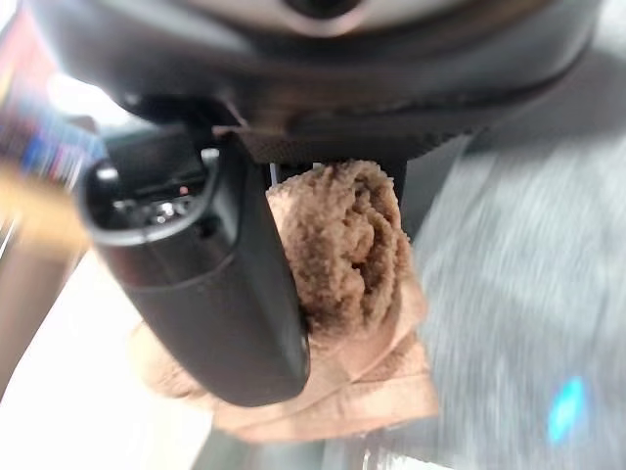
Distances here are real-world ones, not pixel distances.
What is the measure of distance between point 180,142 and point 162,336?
0.142 ft

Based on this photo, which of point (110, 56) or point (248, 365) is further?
point (248, 365)

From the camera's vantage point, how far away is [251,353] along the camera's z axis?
0.074 metres

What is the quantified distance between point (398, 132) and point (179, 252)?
0.052 metres

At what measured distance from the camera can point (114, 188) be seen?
57 millimetres

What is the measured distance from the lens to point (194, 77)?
4.8 centimetres

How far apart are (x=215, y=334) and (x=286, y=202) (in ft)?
0.135

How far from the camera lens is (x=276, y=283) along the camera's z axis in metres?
0.071

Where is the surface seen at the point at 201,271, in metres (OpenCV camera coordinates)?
(-0.021, 0.005, 0.057)

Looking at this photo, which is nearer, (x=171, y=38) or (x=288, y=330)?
(x=171, y=38)

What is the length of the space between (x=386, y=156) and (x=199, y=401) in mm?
110

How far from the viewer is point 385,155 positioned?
0.251ft

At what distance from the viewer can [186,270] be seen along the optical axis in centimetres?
5.6

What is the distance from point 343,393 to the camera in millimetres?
107

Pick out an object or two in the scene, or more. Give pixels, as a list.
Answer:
- cloth (347, 265)

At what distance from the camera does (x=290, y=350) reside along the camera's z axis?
79 mm

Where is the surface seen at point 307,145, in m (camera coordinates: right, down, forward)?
(-0.001, -0.024, 0.070)

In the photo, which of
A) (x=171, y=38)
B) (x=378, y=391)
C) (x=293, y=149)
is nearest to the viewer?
(x=171, y=38)
